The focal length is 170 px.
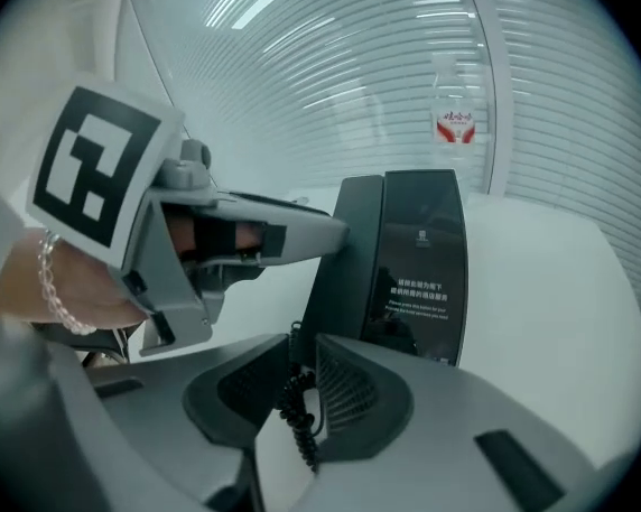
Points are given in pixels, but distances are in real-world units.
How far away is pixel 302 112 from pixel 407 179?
14.94 inches

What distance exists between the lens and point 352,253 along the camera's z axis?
5.56 inches

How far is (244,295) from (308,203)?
260mm

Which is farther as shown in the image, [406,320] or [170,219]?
[406,320]

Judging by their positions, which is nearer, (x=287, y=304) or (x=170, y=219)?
(x=170, y=219)

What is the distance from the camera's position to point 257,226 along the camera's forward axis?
0.100m

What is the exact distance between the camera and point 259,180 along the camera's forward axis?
2.015 ft

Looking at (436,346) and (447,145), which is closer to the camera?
(436,346)

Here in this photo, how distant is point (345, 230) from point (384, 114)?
12.88 inches

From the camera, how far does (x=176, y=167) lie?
7.1 centimetres

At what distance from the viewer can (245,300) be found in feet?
0.792

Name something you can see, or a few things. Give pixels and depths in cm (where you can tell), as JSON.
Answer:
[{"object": "black coiled cord", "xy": [300, 403]}, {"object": "handset", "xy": [358, 252], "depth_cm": 14.0}]

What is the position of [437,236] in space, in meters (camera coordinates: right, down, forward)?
(0.091, -0.015, 0.119)

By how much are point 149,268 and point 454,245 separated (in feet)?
0.650

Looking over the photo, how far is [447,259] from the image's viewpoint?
4.32 inches

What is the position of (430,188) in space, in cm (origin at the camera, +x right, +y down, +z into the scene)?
(10.1, -6.0, 13.5)

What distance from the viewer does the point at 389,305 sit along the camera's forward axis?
11.6 centimetres

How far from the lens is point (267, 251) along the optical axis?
0.344ft
